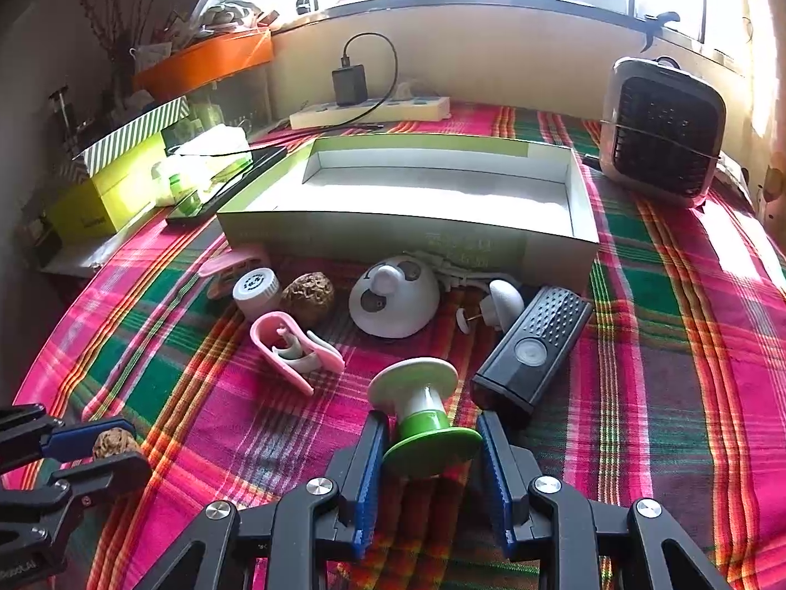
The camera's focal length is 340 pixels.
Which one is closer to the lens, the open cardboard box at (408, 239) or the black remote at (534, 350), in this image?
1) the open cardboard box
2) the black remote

2

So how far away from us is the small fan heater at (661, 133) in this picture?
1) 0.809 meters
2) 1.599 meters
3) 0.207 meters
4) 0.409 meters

3

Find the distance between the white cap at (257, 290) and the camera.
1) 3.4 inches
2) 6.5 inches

2

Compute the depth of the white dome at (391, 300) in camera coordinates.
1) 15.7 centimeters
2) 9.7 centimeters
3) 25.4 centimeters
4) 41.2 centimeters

1

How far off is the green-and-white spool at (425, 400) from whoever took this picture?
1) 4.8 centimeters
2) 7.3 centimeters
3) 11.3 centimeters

3

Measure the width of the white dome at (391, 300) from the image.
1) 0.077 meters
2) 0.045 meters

2

